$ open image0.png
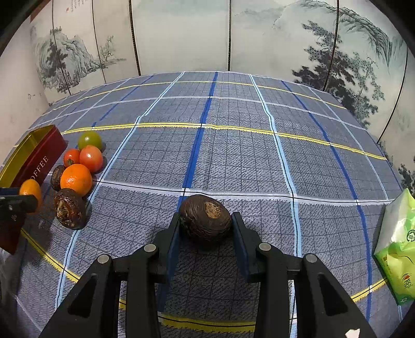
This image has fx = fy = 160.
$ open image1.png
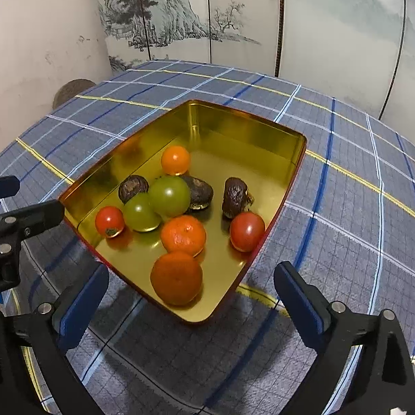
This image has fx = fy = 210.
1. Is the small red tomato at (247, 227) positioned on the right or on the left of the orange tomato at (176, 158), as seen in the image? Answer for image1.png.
right
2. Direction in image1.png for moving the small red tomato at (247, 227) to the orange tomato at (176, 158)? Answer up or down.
up
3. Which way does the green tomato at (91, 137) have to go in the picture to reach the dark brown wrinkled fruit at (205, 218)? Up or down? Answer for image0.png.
down
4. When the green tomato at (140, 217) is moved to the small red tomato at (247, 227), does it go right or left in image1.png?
right
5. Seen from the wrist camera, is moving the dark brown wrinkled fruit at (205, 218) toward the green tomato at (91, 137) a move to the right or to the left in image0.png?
left
